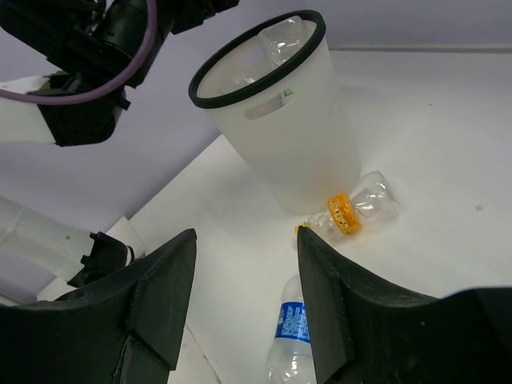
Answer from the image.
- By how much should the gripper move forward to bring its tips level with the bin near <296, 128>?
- 227 mm.
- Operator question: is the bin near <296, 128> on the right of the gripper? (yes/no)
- Yes.
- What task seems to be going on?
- The robot seems to be picking up plastic bottles and putting them in a bin.
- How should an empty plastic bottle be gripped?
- Gently, around its middle
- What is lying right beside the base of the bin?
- Bottle with an orange label
